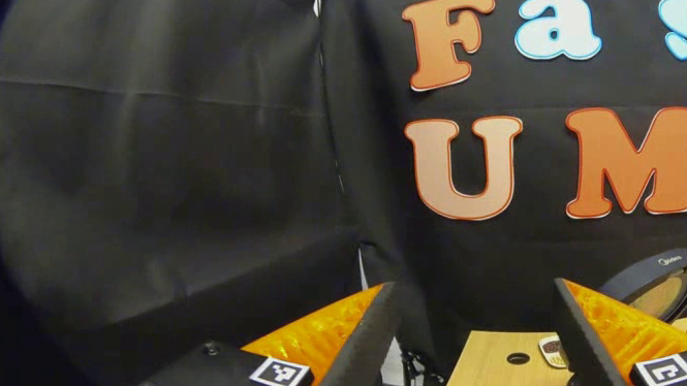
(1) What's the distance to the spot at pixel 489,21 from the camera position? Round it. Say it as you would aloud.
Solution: seventy-one centimetres
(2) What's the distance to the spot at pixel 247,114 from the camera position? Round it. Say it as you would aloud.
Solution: seventy-five centimetres
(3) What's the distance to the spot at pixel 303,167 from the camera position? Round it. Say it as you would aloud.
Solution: ninety-one centimetres
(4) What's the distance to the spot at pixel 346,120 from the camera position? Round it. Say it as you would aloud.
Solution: one hundred one centimetres
